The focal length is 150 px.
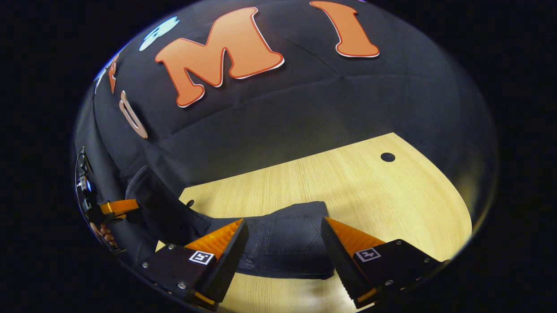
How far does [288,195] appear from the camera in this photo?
1.439 ft

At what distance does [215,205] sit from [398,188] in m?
0.63

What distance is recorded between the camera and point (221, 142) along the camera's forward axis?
48.6 cm

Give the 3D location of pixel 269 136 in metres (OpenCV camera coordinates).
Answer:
(-0.032, -0.078, 0.475)

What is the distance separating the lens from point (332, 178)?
1.376 feet

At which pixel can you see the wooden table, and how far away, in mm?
[351, 189], 354 mm

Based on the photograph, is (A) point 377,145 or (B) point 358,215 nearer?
(B) point 358,215

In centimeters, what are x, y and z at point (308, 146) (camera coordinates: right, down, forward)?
(10.9, -4.2, 51.2)

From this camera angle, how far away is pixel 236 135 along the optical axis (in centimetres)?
46.7

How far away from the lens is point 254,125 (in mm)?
443

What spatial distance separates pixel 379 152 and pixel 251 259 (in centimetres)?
52.6

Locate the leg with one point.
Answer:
[160,211]

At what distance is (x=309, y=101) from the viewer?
385mm

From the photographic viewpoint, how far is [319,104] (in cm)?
39.2

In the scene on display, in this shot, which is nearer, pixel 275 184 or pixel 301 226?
pixel 301 226

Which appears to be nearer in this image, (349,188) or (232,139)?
(349,188)

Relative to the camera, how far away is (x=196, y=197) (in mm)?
610

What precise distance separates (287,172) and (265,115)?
253mm

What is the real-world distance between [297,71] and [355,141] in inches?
13.85
